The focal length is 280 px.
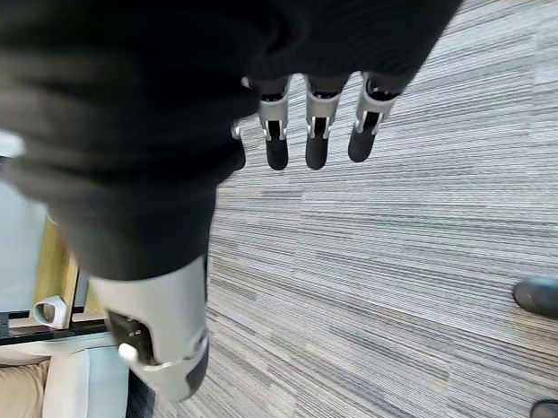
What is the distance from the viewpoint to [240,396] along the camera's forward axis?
873 millimetres

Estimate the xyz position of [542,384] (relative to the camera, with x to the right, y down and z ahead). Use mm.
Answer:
(417, 278, 445)

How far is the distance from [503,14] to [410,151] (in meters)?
0.293

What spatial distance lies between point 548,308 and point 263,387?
708 millimetres

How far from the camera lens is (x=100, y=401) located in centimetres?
105.4

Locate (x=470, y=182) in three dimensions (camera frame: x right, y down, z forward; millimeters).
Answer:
(367, -50, 564)

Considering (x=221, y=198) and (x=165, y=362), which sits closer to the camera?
(x=165, y=362)

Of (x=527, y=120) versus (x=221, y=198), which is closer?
(x=527, y=120)

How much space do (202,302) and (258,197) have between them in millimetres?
891

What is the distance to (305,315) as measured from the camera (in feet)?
2.507

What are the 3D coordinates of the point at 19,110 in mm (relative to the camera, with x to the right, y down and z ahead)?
(-37, -14, 38)

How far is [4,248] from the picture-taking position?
0.903m

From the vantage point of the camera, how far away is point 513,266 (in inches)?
19.70

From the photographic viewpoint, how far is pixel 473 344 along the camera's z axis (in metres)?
0.516

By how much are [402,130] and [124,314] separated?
712mm

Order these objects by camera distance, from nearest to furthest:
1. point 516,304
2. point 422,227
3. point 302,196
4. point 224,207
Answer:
point 516,304 < point 422,227 < point 302,196 < point 224,207

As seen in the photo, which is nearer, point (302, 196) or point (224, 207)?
point (302, 196)

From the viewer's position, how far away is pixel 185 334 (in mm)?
69

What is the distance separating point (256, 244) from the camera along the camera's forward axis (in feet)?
3.071

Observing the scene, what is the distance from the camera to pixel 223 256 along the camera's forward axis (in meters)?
1.041

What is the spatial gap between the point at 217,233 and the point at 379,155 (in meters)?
0.663

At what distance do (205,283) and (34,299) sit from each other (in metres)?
1.266

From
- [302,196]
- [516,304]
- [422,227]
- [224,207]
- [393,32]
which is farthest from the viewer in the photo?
[224,207]
